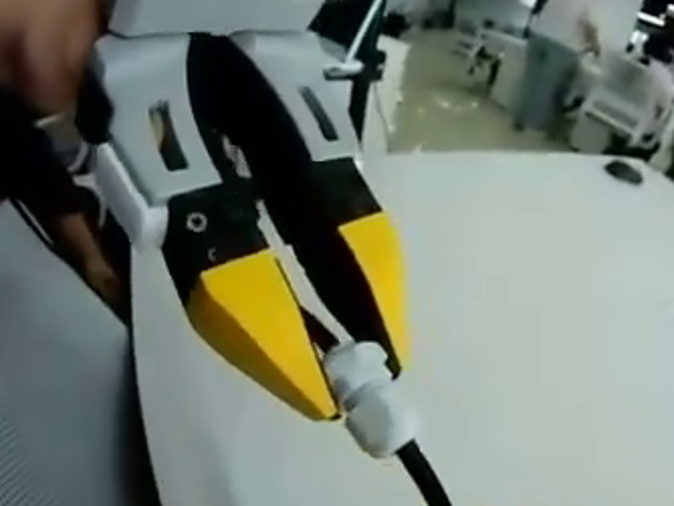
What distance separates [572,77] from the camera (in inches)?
117.74

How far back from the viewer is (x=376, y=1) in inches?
20.39

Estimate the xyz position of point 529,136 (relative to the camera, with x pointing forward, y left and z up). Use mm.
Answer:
(3377, -1626, 1075)

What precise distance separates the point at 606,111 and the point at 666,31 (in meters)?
1.09

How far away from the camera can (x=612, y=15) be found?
385.8 centimetres

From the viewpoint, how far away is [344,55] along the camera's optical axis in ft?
1.90

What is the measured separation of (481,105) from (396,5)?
2.17m

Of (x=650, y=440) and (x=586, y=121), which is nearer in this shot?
(x=650, y=440)

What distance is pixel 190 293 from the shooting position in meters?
0.10

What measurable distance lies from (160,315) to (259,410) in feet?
0.47

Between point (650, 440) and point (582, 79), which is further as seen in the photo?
point (582, 79)

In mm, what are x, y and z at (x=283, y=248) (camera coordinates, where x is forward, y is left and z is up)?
(464, 59, 5)

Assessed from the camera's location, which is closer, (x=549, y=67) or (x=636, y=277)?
(x=636, y=277)

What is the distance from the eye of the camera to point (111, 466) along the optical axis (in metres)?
0.25

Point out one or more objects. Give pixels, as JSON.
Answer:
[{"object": "black cable", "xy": [438, 502]}]

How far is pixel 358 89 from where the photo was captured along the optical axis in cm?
74.0

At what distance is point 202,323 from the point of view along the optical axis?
0.341ft

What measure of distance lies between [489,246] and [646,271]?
0.26 metres
